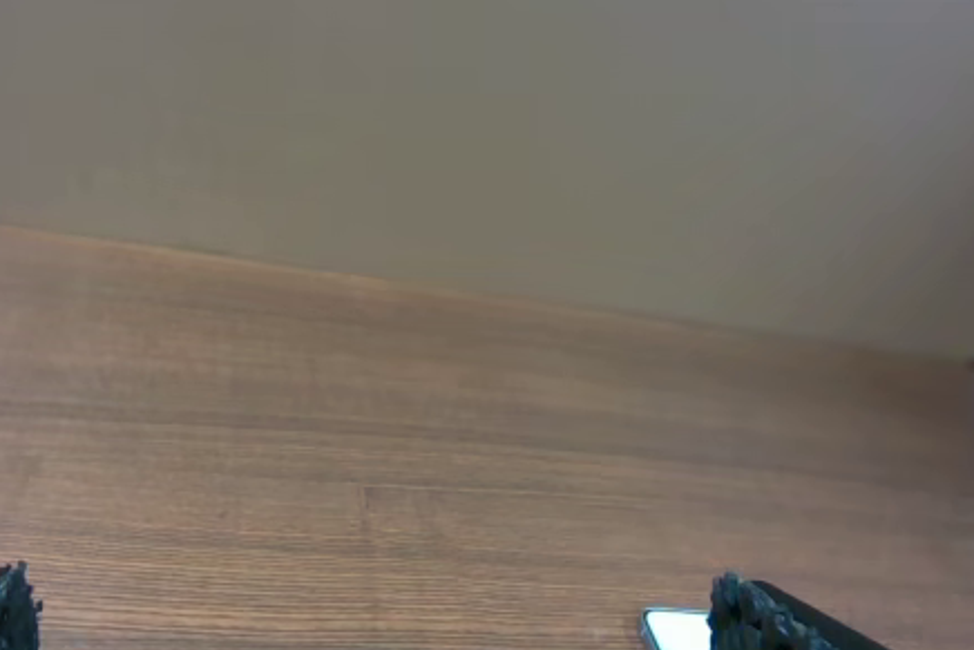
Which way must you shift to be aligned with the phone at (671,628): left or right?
Right
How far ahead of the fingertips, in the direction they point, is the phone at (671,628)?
7 in
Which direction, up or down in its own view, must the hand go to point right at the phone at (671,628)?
Down
